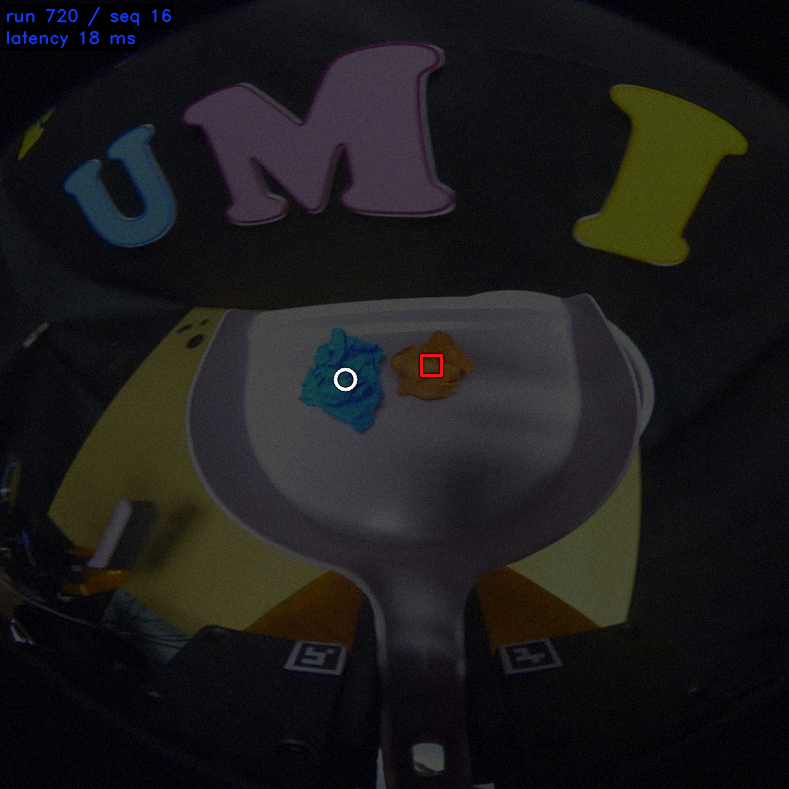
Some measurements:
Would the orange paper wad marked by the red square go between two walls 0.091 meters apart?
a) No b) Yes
b
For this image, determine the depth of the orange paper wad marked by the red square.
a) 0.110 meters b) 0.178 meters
b
